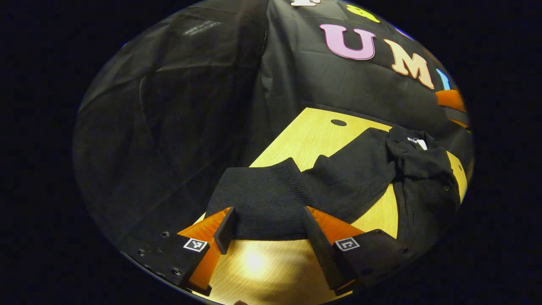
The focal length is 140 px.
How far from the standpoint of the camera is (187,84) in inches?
10.04

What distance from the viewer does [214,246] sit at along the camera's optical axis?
0.215ft

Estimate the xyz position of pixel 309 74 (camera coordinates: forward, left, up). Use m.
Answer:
(0.567, -0.204, 0.471)

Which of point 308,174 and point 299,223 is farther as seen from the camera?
point 308,174

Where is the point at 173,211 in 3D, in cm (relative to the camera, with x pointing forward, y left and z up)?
(27.6, 27.9, -18.6)

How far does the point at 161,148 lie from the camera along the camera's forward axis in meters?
0.24

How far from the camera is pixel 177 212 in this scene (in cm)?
29.0

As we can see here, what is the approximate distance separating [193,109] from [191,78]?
0.340 feet

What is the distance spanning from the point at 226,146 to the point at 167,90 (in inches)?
12.02

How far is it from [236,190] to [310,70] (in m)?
0.72

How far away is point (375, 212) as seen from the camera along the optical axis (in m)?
0.12

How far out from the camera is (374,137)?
25.7 cm

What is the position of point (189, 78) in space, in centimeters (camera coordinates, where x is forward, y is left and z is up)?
(25.1, 21.4, 22.6)

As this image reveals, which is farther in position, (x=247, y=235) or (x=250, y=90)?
(x=250, y=90)

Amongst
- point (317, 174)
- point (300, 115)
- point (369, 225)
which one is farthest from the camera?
point (300, 115)

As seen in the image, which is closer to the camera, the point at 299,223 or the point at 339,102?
the point at 299,223

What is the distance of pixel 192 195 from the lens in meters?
0.34

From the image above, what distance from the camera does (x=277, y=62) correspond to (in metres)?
0.58

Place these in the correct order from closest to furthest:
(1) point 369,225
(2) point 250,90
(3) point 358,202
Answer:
(1) point 369,225, (3) point 358,202, (2) point 250,90

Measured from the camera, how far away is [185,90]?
10.12 inches

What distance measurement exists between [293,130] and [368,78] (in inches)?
22.08

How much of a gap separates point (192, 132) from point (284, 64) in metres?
0.62

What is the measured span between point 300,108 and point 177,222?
31.95 inches
